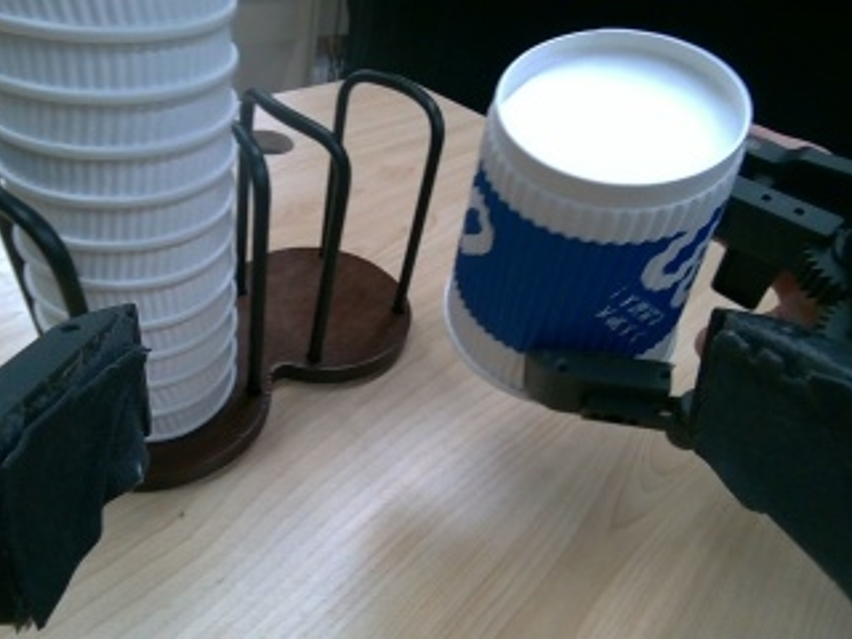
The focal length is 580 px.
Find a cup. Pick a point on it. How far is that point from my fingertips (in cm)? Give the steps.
Where the fingertips would meet: pixel (411, 352), depth ≈ 11.2 cm
Cup: pixel (619, 113), depth ≈ 13.9 cm
Ahead = object depth − fingertip depth = 13.9 − 11.2 = 2.7 cm
Right of the fingertips ≈ 5.3 cm
Down from the fingertips ≈ -5.6 cm
Total distance = √(ahead² + right² + down²) = √(2.7² + 5.3² + (-5.6)²) = 8.2 cm
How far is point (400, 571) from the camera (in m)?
0.229
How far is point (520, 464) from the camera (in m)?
0.277
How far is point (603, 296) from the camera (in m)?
0.149
